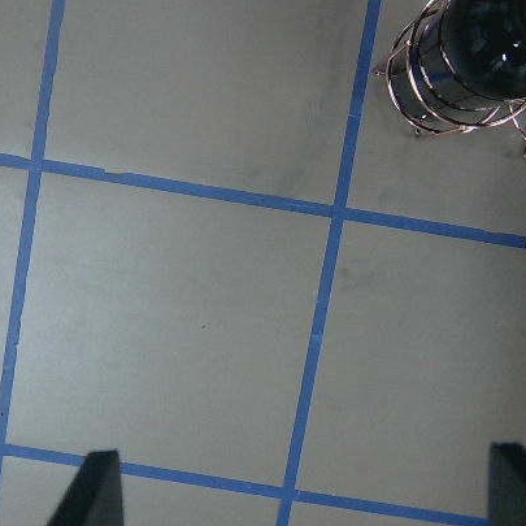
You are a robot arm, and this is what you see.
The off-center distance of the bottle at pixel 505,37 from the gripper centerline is 11.2 cm right.
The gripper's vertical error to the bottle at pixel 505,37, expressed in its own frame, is 14.5 cm up.
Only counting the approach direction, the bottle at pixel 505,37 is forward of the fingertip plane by 15.1 cm.
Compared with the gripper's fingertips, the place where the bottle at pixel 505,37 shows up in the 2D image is higher.
